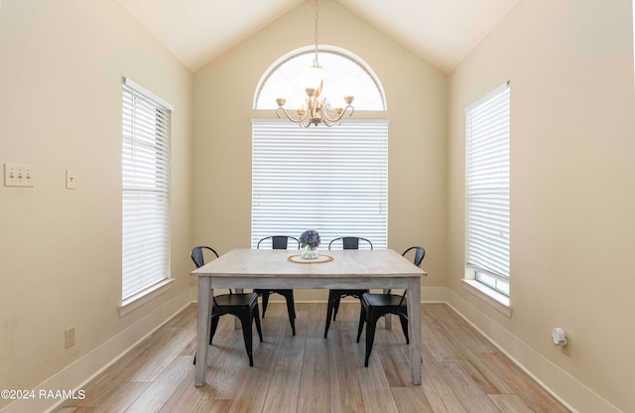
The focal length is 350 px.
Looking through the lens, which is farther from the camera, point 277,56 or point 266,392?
point 277,56

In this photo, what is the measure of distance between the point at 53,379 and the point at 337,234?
2.99 m

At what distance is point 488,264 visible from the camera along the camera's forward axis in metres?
3.25

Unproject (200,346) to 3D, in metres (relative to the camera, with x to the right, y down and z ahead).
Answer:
(-0.79, 0.95, 2.33)

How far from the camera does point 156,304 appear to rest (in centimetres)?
337

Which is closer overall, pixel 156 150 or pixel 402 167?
pixel 156 150

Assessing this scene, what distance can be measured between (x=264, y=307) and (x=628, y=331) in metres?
2.80

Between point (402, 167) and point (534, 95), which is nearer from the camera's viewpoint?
point (534, 95)

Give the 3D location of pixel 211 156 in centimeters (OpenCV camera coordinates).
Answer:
(-129, -61, 423)

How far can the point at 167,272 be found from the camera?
3701 millimetres

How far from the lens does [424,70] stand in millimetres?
4242

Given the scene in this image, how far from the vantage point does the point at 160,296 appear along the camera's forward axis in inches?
136

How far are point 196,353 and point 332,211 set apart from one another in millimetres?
2431

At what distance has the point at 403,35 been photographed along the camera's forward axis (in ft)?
13.1

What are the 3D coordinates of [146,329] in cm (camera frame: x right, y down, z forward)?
(-157, 112, 316)

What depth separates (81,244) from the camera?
7.71 feet

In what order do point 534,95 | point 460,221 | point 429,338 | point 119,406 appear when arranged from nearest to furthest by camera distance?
point 119,406 < point 534,95 < point 429,338 < point 460,221

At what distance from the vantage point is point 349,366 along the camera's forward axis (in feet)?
8.45

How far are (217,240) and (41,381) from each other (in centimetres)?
235

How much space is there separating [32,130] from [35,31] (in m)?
0.56

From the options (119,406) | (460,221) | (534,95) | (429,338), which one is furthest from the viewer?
(460,221)

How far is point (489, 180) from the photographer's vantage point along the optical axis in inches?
128

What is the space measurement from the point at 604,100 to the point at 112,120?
3.24m
